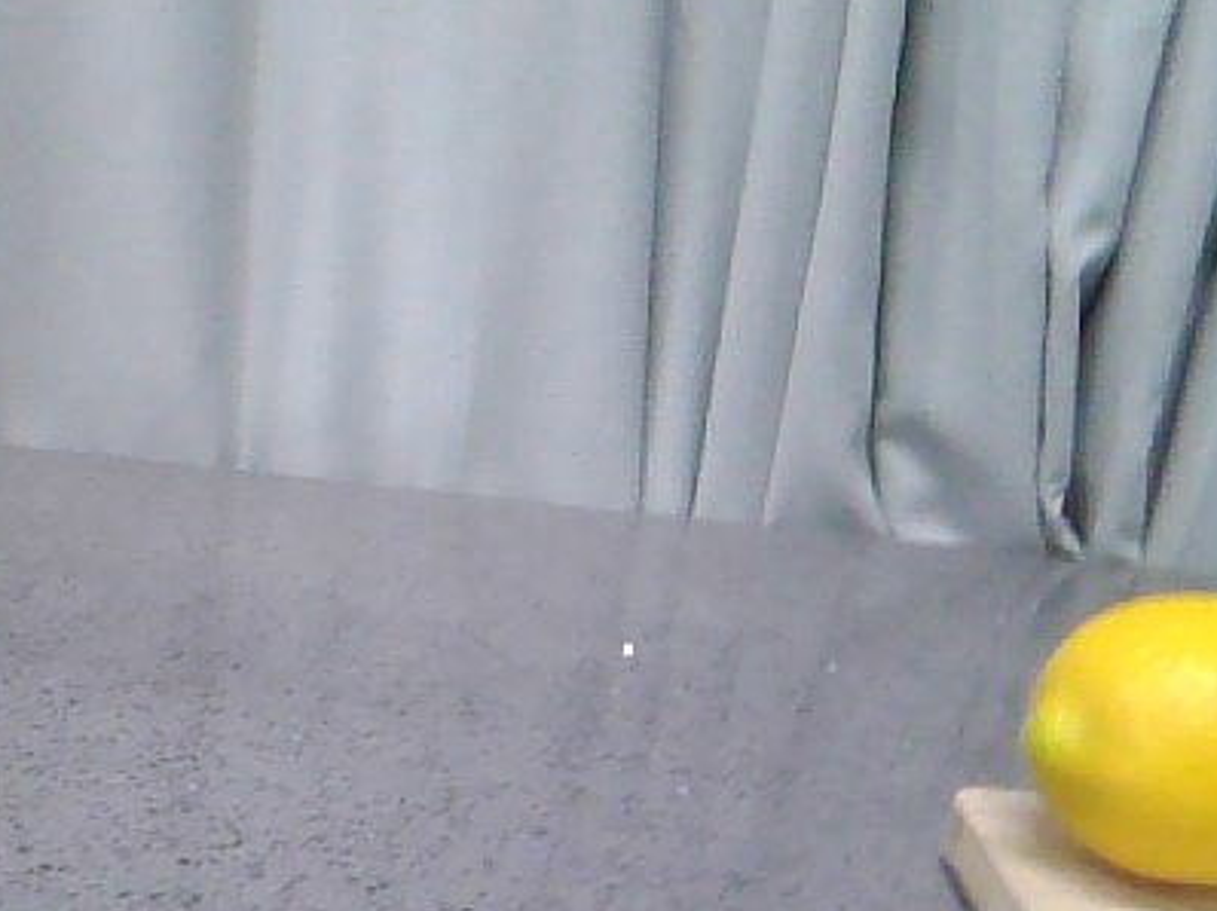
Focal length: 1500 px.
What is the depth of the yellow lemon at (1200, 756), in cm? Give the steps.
Actual size ~ 6.7 cm
Edge pixels: (1200, 591), (1200, 885)
Apparent size = 885 - 591 = 294 px
Depth = focal length * actual size / apparent size = 1500 * 6.7 / 294 = 34.2 cm
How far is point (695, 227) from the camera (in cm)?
67.9
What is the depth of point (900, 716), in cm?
48.6
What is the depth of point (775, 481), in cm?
69.6
